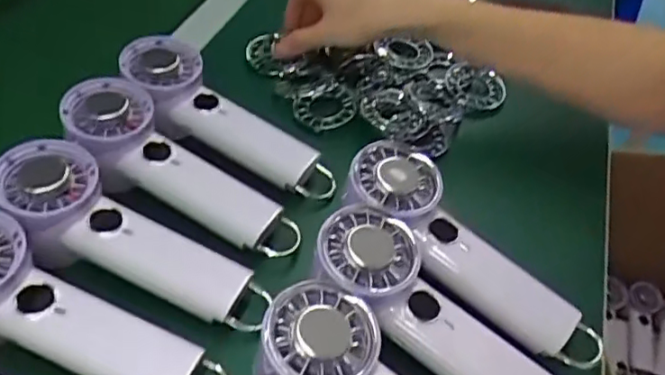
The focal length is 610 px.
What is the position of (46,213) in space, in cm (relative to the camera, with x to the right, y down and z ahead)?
(-17.2, 1.5, 36.6)

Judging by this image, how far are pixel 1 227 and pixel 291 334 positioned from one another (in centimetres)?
18.5

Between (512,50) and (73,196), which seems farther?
(512,50)

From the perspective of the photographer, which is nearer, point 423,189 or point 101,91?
point 423,189

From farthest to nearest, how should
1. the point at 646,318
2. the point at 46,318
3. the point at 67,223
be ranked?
1. the point at 646,318
2. the point at 67,223
3. the point at 46,318

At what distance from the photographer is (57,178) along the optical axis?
0.380 metres

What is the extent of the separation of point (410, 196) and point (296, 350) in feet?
0.448

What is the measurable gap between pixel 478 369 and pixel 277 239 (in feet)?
0.509

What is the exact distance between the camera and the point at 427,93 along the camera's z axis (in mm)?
566

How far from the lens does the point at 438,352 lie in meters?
0.352

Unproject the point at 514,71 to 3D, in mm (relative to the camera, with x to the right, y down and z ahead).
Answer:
(177, -112, 589)

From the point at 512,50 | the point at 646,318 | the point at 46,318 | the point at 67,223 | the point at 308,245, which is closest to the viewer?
the point at 46,318

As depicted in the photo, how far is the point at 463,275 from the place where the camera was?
15.12 inches

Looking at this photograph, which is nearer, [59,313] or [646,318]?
[59,313]

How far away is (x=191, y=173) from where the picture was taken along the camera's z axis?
420 mm

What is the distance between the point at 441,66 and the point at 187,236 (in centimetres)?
34.2

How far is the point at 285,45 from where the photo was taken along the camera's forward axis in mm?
562

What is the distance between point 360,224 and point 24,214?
7.94 inches

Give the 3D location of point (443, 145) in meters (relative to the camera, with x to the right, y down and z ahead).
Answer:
(0.096, -0.036, 0.524)

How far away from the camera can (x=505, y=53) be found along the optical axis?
58.4cm

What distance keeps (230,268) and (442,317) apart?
0.444 ft

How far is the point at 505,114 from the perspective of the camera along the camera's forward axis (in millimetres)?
590

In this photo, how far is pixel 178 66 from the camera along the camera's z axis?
47.7cm
